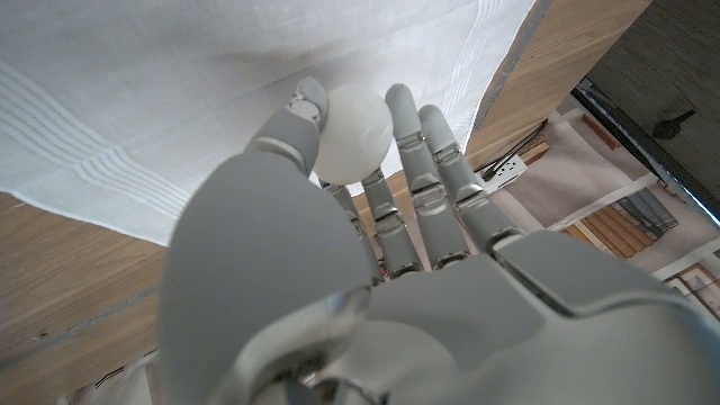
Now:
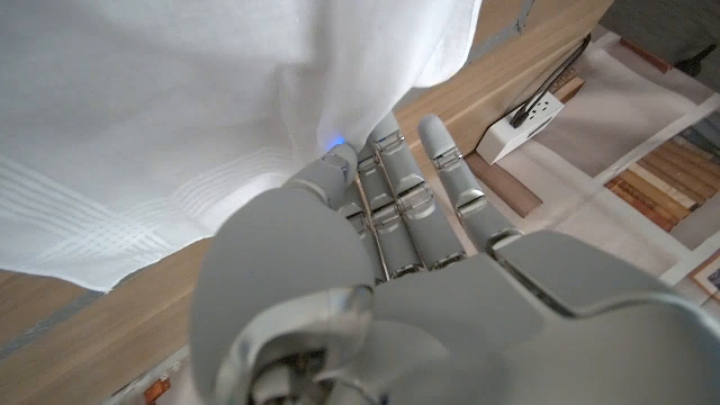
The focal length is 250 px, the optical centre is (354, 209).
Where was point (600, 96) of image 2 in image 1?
[561, 161]
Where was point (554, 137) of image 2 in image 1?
[520, 189]
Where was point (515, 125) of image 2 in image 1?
[486, 179]
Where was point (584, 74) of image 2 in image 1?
[550, 141]
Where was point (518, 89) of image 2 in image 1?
[492, 151]
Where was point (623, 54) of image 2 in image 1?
[583, 129]
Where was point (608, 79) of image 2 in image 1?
[568, 148]
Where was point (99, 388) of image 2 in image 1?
[141, 349]
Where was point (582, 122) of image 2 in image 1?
[544, 180]
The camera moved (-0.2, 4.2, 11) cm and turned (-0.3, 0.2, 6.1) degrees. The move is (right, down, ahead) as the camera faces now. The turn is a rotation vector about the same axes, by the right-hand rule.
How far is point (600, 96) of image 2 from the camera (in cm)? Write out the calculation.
Match in image 1: (561, 161)
Lens distortion: small, but non-square pixels can throw off triangulation
Depth ≈ 49.0 cm
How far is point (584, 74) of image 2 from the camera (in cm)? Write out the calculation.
Match in image 1: (550, 141)
Lens distortion: small, but non-square pixels can throw off triangulation
Depth ≈ 50.2 cm
